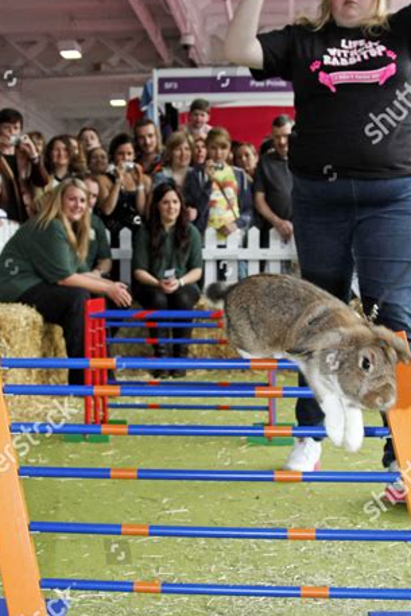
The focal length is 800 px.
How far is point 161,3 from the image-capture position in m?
12.9

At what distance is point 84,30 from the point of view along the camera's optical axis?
14.3 m

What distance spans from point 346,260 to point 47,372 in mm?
3000

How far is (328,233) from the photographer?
2429 millimetres

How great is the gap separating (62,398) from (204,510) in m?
2.24

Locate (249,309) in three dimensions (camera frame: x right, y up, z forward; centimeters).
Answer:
(15, 0, 268)

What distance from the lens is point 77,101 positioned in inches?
801

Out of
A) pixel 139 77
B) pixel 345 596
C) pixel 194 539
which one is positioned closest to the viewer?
pixel 345 596

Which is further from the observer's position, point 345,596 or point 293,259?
point 293,259

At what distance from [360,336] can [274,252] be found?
409 centimetres

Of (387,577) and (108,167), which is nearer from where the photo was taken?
(387,577)

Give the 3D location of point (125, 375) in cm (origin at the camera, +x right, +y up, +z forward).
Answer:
(-52, -44, 527)

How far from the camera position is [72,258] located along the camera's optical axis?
4.86 metres

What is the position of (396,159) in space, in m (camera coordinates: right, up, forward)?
(0.55, 0.43, 2.29)

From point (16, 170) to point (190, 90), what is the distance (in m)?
4.64

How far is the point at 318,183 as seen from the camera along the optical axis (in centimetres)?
236

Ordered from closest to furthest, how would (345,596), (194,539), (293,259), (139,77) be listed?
(345,596) → (194,539) → (293,259) → (139,77)

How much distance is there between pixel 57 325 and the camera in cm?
505

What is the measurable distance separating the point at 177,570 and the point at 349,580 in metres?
0.46

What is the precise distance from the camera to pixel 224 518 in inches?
103

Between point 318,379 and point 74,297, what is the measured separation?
2.93 meters

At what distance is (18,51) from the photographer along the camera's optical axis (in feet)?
49.8

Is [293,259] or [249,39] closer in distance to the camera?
[249,39]
